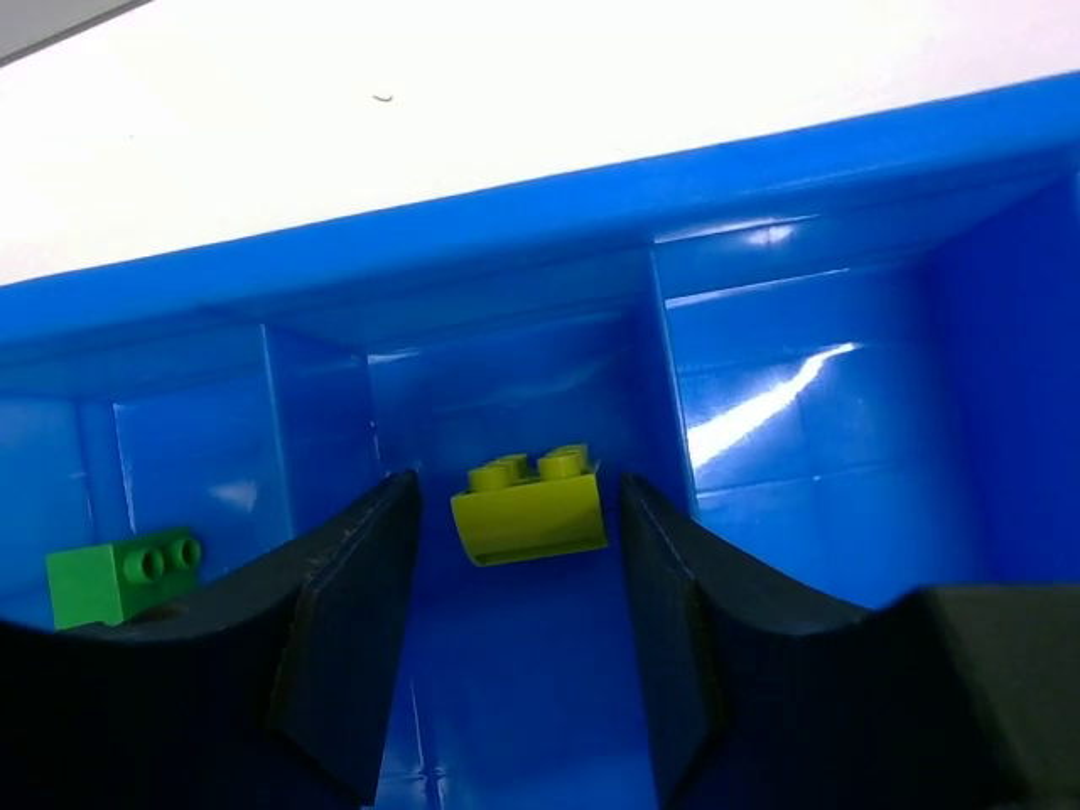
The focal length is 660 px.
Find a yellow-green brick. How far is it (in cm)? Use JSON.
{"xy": [518, 513], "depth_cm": 14.1}
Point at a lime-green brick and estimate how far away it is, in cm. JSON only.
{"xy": [107, 583], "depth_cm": 16.5}
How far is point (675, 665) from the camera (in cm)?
8.1
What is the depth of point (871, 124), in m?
0.106
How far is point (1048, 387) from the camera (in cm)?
14.3
